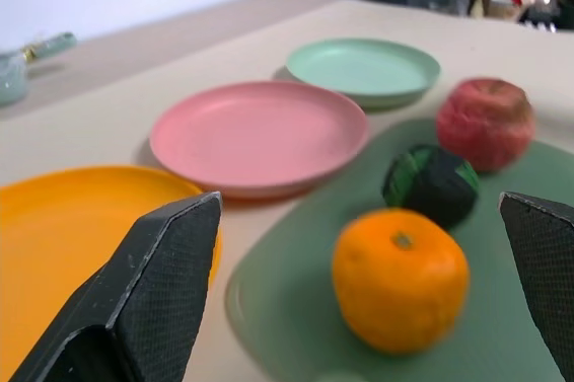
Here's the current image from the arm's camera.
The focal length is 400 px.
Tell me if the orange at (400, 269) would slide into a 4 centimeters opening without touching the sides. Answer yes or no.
no
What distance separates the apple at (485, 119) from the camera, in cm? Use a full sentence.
From the lens, the apple at (485, 119) is about 30.0 centimeters away.
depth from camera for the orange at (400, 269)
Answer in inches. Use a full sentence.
From the lens, the orange at (400, 269) is about 7.0 inches away.
